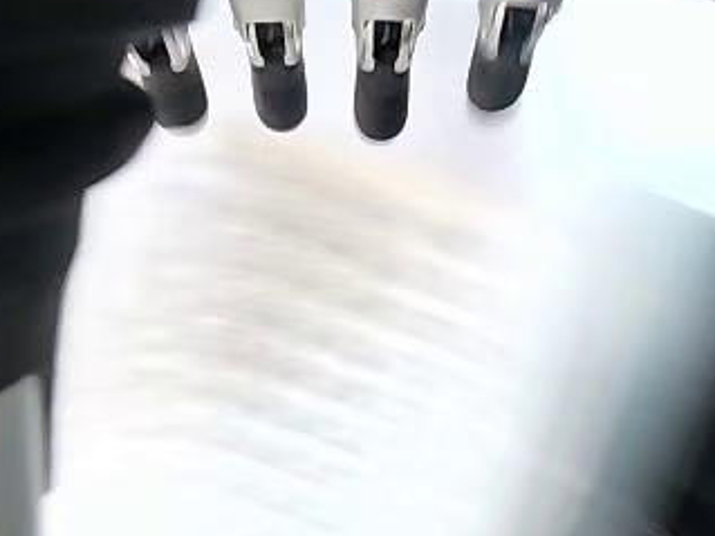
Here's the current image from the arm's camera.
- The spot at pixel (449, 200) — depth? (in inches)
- 9.3 inches.
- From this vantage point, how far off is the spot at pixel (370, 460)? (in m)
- 0.269 meters.
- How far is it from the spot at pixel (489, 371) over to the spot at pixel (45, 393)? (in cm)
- 19.8 centimeters.
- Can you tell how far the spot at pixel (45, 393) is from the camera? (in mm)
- 72 millimeters.
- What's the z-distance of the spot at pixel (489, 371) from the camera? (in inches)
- 9.9 inches.
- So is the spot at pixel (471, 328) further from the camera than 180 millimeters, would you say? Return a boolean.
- True
